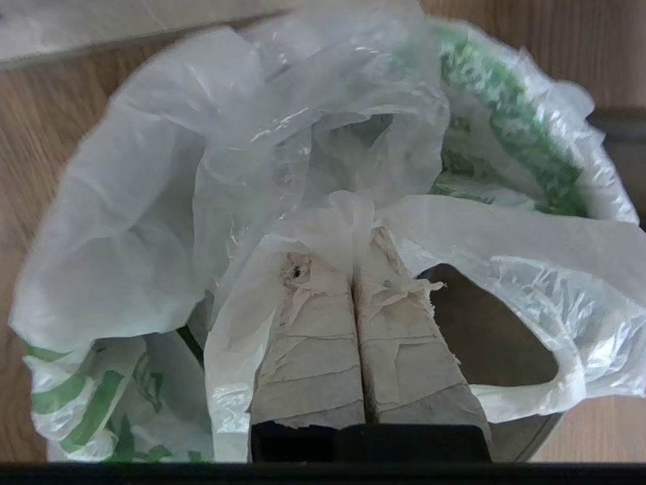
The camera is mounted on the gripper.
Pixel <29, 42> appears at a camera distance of 35.3 centimeters.
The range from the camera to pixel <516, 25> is 48.9 centimeters.
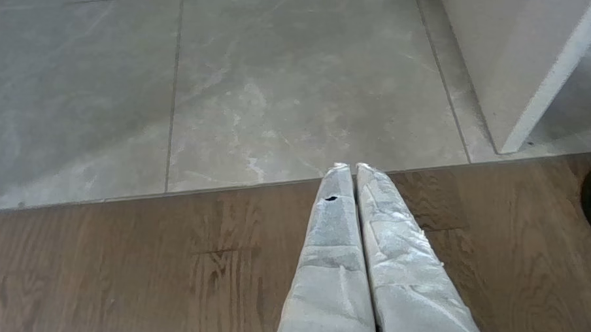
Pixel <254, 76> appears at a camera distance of 101.9 centimeters.
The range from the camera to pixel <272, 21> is 112.3 centimeters.
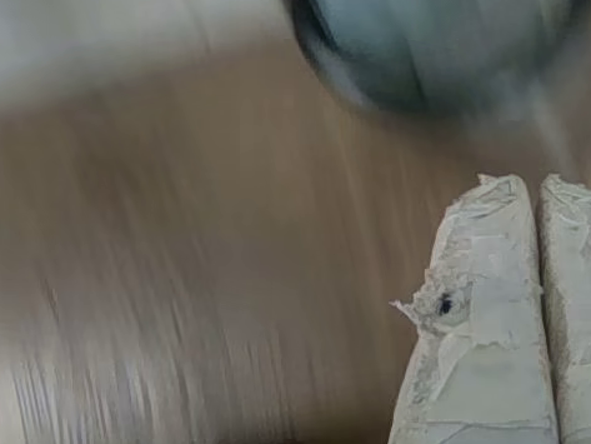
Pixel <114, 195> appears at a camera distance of 95.6 centimeters.
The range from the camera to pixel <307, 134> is 87.8 centimeters.
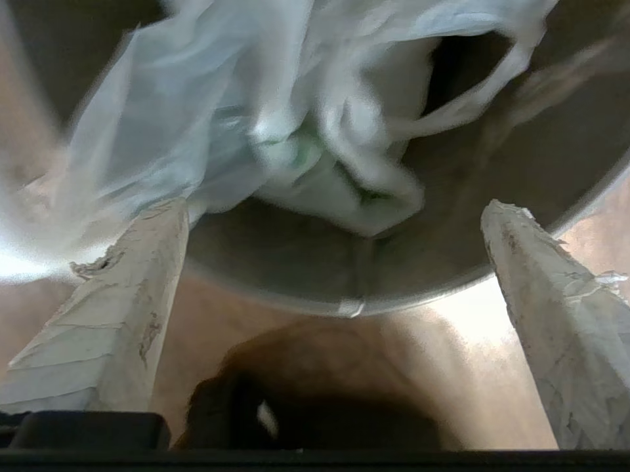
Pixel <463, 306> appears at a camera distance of 51.9 centimeters.
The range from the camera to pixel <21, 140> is 44.5 centimeters.
